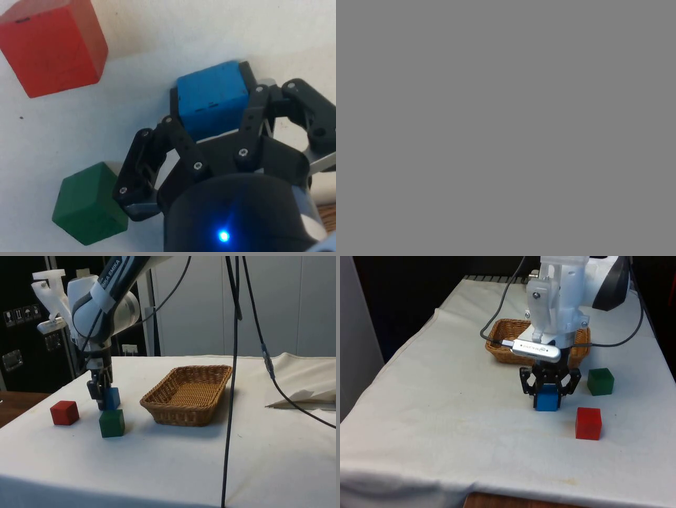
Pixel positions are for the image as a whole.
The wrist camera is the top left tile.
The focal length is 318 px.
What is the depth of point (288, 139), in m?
0.305
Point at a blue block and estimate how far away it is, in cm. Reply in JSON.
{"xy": [213, 100], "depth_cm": 22.2}
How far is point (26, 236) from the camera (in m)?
0.379
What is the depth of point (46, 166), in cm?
31.3
